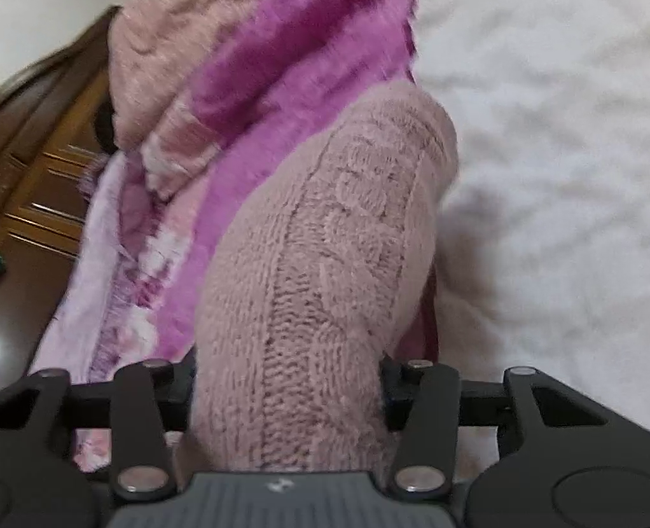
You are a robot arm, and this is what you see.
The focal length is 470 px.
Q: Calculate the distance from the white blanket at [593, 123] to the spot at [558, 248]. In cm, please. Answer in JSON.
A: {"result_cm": 7.4}
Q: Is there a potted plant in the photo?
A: No, there isn't one.
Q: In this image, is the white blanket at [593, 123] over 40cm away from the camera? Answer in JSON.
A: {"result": false}
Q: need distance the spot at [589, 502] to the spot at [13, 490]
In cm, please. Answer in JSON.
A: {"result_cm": 7.5}
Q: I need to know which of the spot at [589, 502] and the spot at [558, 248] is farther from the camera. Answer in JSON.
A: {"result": "spot at [558, 248]"}
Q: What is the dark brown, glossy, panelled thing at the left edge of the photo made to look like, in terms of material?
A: Wood
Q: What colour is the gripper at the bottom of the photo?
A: The gripper is mostly black and dark grey.
